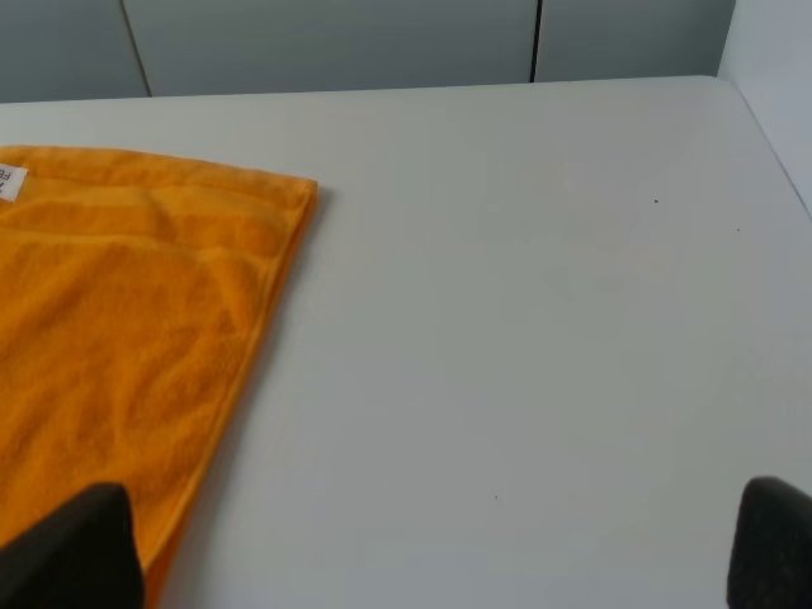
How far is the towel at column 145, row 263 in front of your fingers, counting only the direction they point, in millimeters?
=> approx. 377 millimetres
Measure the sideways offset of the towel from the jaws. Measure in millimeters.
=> left: 171 millimetres
